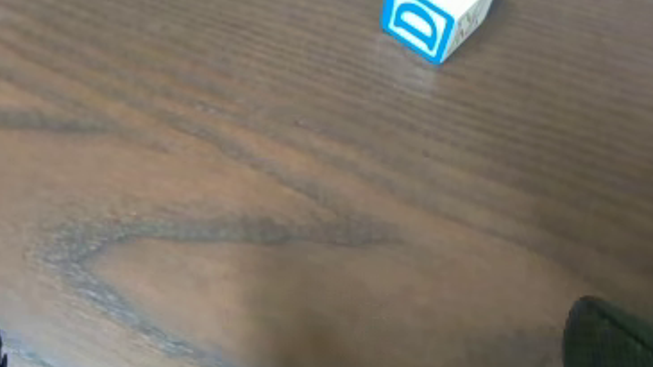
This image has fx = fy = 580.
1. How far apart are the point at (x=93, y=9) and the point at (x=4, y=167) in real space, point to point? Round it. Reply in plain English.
Estimated: 8 centimetres.
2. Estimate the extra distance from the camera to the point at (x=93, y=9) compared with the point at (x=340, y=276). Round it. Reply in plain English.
by 4 centimetres
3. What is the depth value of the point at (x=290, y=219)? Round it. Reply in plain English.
It's about 20 centimetres away.
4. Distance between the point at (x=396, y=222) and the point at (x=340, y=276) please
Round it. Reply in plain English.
Around 3 centimetres.
